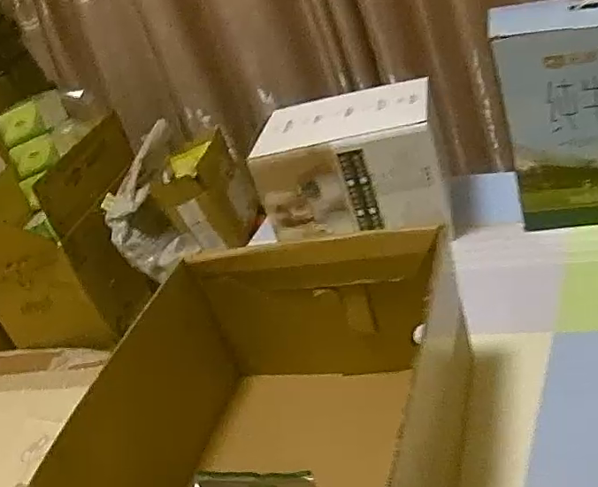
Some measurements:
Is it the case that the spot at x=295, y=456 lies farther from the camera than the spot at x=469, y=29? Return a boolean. false
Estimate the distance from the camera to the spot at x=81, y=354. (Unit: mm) The spot at x=81, y=354 sits about 1256 millimetres away.
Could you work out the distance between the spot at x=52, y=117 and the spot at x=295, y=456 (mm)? It's about 1221 millimetres.
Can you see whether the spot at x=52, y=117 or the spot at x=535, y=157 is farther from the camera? The farther one is the spot at x=52, y=117.
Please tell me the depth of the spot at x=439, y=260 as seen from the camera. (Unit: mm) The camera is 409 millimetres from the spot at x=439, y=260.
